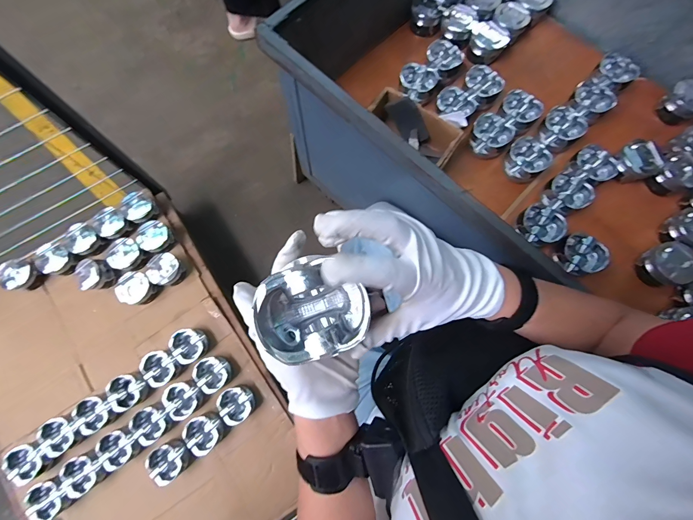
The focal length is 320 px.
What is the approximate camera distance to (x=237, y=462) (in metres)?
0.823

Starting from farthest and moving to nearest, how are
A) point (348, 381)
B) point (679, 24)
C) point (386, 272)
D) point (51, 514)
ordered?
1. point (51, 514)
2. point (679, 24)
3. point (348, 381)
4. point (386, 272)

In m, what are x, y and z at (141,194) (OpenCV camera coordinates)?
(-0.598, -0.190, 0.947)

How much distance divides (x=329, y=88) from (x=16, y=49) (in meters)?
1.423

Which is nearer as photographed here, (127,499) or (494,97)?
(494,97)

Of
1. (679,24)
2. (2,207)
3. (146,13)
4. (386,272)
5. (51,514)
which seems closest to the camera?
(386,272)

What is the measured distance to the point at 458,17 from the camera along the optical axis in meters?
0.793

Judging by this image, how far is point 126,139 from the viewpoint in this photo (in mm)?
1149

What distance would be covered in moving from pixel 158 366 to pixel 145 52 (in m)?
1.261

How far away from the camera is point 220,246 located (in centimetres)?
111.7

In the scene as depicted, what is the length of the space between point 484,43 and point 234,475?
121.1 cm

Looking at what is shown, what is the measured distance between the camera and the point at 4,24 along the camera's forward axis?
1230mm

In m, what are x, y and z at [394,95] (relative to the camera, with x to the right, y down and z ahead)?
(0.100, -0.345, 0.682)

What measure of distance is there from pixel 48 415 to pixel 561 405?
116.3 centimetres

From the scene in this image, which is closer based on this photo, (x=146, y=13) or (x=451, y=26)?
(x=451, y=26)

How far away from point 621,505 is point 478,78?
2.678 feet

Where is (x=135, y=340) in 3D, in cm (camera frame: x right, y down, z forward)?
(-59.7, 22.7, 91.9)

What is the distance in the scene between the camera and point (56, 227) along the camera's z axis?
0.943 metres

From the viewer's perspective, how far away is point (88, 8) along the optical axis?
128.3cm

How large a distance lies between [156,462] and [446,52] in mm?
1212

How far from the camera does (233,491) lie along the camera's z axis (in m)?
0.807

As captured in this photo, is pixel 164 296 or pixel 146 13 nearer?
pixel 164 296

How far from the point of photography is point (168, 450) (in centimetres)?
81.1
